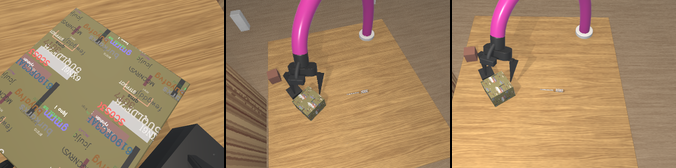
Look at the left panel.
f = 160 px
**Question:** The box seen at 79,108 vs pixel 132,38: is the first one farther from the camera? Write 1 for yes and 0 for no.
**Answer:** 0

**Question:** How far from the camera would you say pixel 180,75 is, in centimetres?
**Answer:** 17.8 centimetres.

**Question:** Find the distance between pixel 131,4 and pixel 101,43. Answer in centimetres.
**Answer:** 13.3 centimetres.

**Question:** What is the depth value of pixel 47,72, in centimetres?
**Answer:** 10.4 centimetres.

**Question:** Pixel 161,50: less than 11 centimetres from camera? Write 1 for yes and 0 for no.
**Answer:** 0

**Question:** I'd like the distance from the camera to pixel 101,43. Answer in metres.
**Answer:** 0.109 metres.

